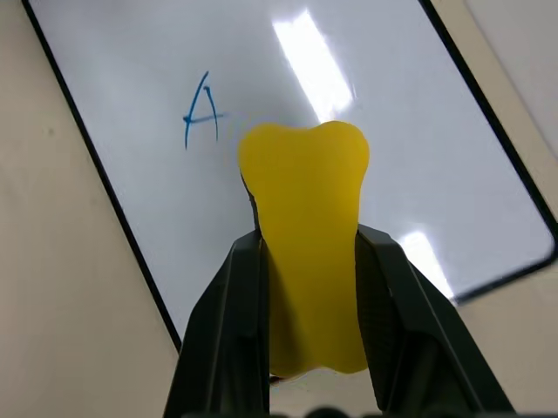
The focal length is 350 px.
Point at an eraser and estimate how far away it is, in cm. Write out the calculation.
Location: (303, 165)
Endpoints: (302, 128), (312, 368)
Apparent span = sqrt((312 - 302)^2 + (368 - 128)^2) = 240 px
True span: about 6.3 cm
Distance from the camera = focal length * true span / apparent span = 350 * 6.3 / 240 = 9.2 cm
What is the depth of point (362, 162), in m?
0.093
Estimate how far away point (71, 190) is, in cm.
21.7
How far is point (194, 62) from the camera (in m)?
0.207
